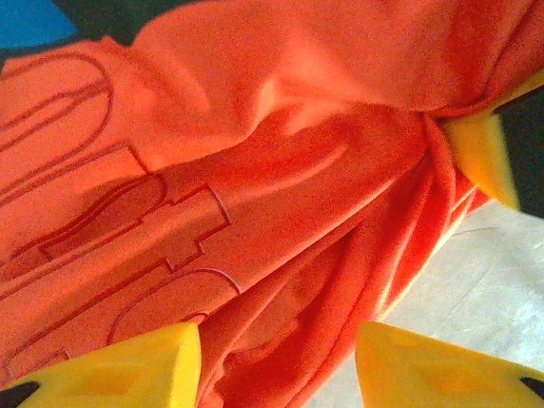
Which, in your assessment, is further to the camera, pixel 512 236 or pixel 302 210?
pixel 512 236

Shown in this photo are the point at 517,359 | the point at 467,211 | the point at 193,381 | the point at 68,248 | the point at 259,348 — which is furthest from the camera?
the point at 517,359

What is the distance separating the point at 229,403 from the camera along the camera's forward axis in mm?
131

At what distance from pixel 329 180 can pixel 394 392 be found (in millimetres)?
69

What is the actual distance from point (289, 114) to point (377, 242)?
0.055 meters

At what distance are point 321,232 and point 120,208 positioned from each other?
62 millimetres

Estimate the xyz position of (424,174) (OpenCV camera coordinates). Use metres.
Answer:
(0.054, -0.010, 0.131)

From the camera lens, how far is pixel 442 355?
7.2 cm

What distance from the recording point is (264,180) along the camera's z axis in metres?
0.118

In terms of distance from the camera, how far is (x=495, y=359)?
2.77 inches

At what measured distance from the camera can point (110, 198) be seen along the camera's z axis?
0.362 feet

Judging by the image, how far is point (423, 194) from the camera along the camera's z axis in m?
0.131

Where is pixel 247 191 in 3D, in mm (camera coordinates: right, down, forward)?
(-7, -4, 116)

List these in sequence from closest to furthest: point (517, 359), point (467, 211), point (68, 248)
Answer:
1. point (68, 248)
2. point (467, 211)
3. point (517, 359)

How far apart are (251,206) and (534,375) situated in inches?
3.14

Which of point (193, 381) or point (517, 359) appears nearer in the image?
point (193, 381)

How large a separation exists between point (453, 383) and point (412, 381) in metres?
0.016

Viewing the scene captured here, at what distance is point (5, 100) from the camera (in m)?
0.095

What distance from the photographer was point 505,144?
0.108m

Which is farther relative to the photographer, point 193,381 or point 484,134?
point 484,134

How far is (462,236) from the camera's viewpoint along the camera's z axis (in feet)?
0.529

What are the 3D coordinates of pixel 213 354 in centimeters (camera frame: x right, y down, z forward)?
(-1.8, 4.7, 11.8)
